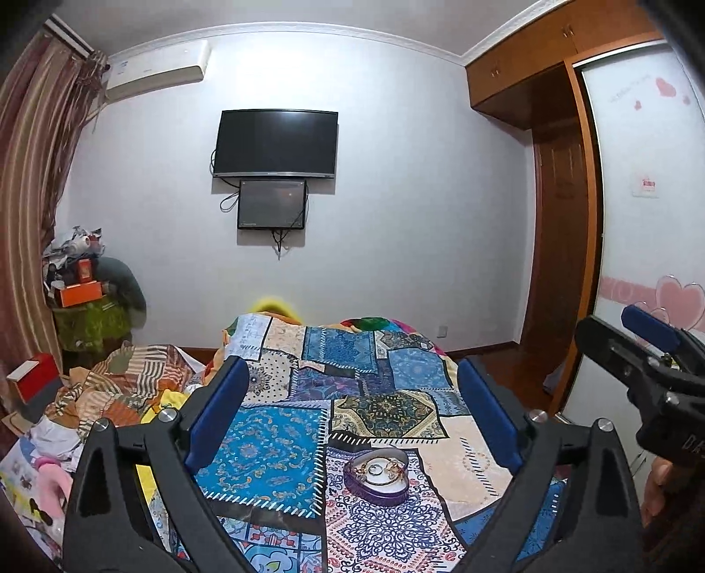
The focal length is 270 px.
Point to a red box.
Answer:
(35, 379)

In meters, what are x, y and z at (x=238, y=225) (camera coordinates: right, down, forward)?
(-0.650, -0.330, 1.416)

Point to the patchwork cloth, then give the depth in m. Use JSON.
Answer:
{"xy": [273, 454], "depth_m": 0.364}

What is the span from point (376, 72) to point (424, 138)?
598 millimetres

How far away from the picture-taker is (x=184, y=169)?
1331mm

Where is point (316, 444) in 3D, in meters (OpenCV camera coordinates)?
(-0.064, 0.273, 0.403)

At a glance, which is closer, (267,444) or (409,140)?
(267,444)

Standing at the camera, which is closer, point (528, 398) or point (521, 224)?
point (528, 398)

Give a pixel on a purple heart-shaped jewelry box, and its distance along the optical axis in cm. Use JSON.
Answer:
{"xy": [377, 476], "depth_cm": 32.4}

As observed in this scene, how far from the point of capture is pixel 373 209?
5.420 feet

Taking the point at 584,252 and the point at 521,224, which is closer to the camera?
the point at 584,252

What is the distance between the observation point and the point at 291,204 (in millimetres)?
1463

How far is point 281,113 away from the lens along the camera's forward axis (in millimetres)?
1344

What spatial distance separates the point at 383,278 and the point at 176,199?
1435 millimetres

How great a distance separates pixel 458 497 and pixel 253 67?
2177 millimetres

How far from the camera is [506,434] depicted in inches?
2.77

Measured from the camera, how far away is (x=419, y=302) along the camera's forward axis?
1.85m

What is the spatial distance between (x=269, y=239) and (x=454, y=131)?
1.51m

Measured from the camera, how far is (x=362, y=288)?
1733 millimetres

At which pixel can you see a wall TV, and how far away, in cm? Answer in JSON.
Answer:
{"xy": [276, 143], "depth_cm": 137.5}

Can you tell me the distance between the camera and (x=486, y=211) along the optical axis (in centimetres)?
184.9
